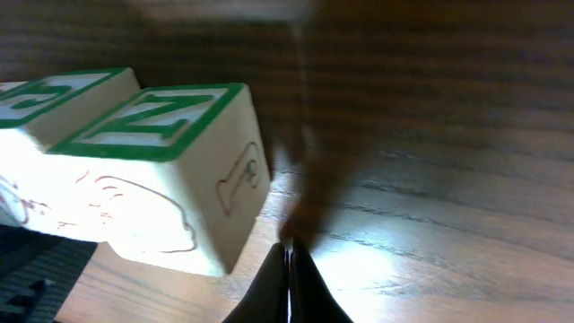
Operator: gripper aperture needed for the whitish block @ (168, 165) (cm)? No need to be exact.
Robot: Something like 4 centimetres.
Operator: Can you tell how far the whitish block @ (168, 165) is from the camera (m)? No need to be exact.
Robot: It's 0.04 metres away.
